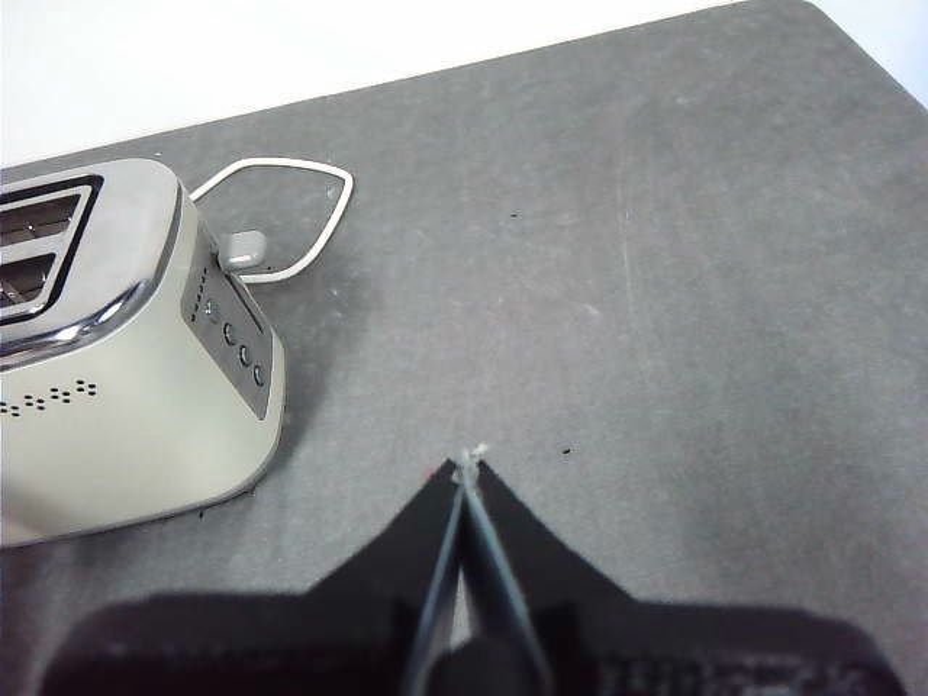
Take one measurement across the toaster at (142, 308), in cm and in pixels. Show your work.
True span ≈ 22.5 cm
Edge pixels: (142, 158), (142, 521)
Apparent span = 521 − 158 = 363 px
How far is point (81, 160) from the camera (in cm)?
75.9
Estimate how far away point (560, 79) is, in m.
0.700
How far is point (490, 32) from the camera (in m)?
0.735
